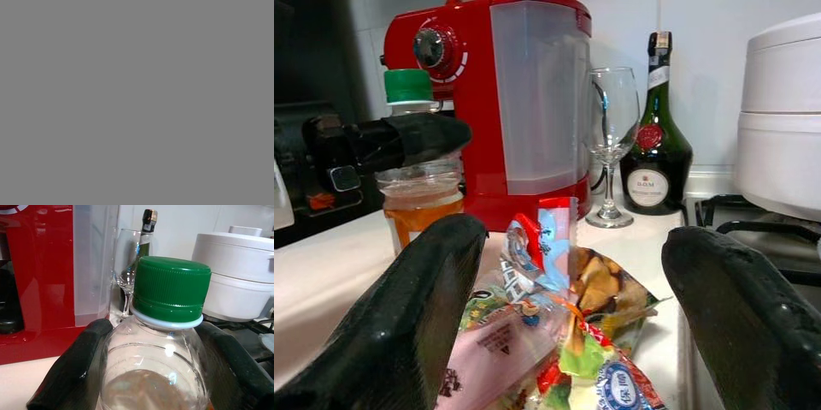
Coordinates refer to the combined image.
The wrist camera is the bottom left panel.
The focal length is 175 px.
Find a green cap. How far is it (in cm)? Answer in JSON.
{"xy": [171, 288], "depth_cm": 5.9}
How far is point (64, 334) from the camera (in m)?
0.239
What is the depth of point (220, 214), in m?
0.511
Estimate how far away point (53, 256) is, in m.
0.188
